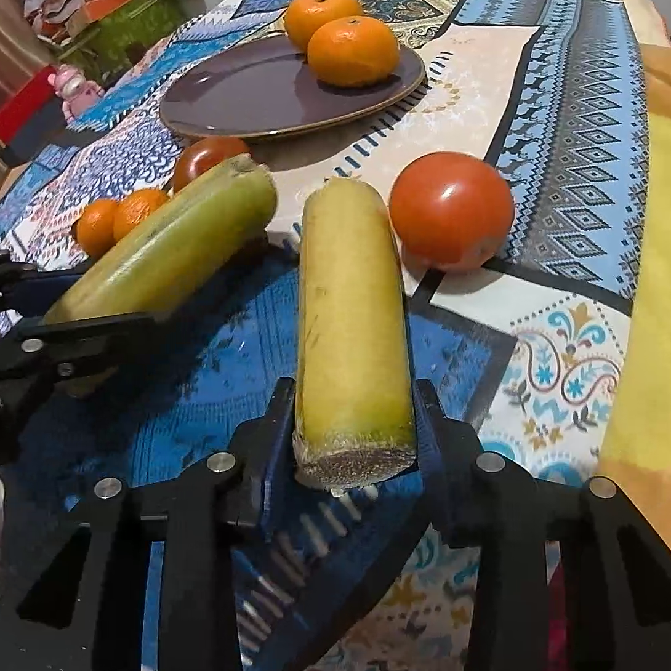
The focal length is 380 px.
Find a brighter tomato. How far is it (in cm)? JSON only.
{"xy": [452, 208], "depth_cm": 12.1}
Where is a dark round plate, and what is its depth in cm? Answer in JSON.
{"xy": [257, 89], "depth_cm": 25.8}
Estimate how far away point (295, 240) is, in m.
0.172
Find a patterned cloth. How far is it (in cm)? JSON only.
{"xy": [517, 20], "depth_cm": 26.3}
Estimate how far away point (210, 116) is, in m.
0.232
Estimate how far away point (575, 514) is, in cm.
6.0
